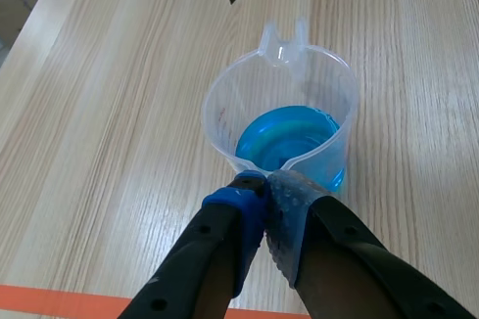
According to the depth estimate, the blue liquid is 28.4 centimeters from the camera.
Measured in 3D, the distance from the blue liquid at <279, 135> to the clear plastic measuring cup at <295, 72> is 4.7 centimeters.
